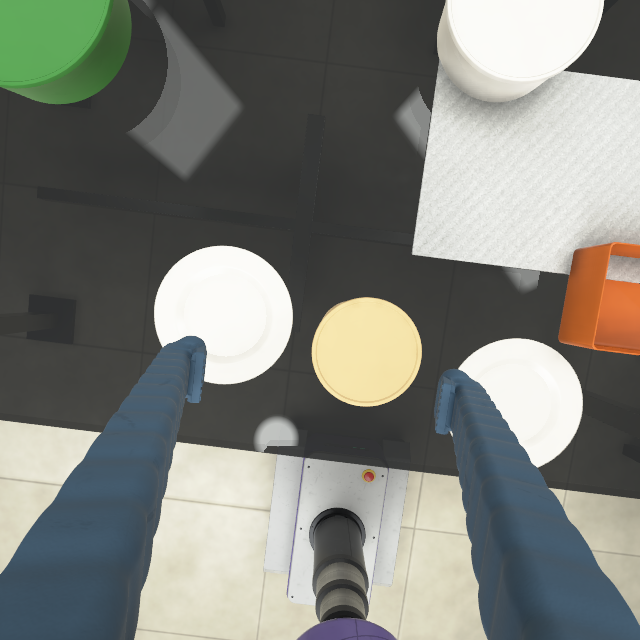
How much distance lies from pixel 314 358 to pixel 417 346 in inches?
5.33

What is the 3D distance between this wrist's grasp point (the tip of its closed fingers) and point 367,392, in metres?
0.187

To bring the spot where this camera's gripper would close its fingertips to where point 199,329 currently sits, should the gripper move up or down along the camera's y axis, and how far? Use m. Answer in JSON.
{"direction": "up", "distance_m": 0.032}

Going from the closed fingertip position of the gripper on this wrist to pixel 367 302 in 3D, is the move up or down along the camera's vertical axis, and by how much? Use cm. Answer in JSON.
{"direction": "up", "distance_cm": 7.3}

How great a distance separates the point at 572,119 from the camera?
64.7 cm

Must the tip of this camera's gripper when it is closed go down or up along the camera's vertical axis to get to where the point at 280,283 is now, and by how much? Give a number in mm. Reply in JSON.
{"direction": "up", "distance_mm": 118}

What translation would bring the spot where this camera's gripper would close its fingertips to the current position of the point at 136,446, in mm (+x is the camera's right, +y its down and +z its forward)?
(-58, -11, -189)

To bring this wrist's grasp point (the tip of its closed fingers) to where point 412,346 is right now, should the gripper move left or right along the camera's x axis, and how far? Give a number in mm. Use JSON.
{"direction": "right", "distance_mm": 120}

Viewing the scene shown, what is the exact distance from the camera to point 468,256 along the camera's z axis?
2.184ft

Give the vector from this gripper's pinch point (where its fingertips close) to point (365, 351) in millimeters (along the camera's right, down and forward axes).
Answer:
(59, -9, 166)

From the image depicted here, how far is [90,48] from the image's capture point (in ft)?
1.817

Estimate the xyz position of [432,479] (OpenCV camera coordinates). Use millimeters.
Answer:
(466, 661, 1470)

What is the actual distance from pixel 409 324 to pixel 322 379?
0.134 metres

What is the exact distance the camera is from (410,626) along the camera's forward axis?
1518mm

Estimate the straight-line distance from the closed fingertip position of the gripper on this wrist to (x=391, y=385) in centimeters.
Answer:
19.7

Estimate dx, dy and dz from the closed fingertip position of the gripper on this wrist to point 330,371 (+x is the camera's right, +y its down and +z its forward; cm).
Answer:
(1.3, 1.7, 16.8)

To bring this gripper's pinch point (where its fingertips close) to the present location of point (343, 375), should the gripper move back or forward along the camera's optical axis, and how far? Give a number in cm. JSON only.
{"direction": "forward", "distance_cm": 16.8}

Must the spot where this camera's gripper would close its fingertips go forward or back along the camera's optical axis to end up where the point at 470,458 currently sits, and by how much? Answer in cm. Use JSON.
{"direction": "back", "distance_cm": 14.7}

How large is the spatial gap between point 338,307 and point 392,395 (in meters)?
0.136

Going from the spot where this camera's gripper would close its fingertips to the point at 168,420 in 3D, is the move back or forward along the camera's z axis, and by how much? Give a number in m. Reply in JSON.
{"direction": "back", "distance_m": 0.161}
